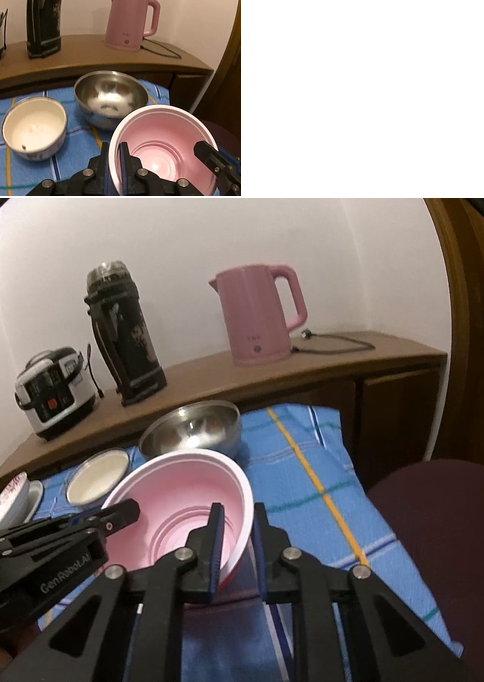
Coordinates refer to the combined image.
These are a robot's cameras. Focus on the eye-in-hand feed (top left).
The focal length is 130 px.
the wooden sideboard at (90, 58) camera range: 35.3 cm
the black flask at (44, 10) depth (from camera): 25.0 cm
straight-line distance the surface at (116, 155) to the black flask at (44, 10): 37.2 cm
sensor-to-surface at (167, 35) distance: 83.7 cm
